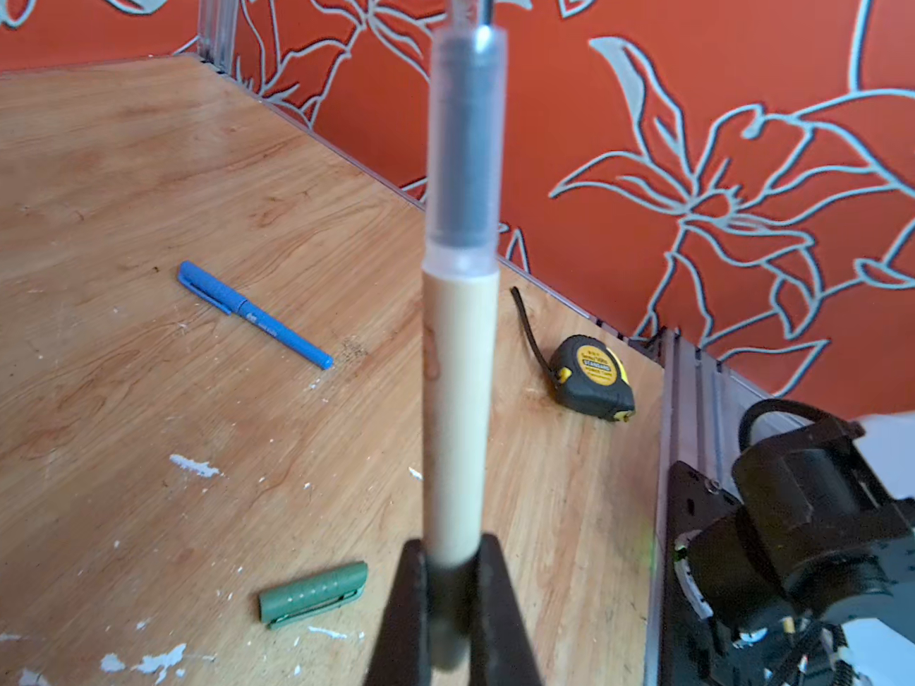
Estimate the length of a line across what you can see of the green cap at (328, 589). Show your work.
Physical size: about 5.6 cm
Opposite edges: (259, 612), (367, 577)
Size in the image = sqrt((367 - 259)^2 + (612 - 577)^2) = 114 px
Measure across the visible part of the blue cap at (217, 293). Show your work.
Physical size: about 5.5 cm
Opposite edges: (179, 269), (240, 308)
Size in the image = sqrt((240 - 179)^2 + (308 - 269)^2) = 72 px
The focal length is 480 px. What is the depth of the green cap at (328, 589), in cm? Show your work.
Distance from the camera = focal length * physical size / size in the image = 480 * 5.6 / 114 = 23.6 cm
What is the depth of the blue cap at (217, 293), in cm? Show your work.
Distance from the camera = focal length * physical size / size in the image = 480 * 5.5 / 72 = 36.7 cm
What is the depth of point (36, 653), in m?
0.204
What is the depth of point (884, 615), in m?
0.399
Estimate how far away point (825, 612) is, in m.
0.255
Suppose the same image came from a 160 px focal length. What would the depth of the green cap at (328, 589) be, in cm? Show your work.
Distance from the camera = focal length * physical size / size in the image = 160 * 5.6 / 114 = 7.9 cm
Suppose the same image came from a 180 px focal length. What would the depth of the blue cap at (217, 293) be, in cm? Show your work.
Distance from the camera = focal length * physical size / size in the image = 180 * 5.5 / 72 = 13.8 cm
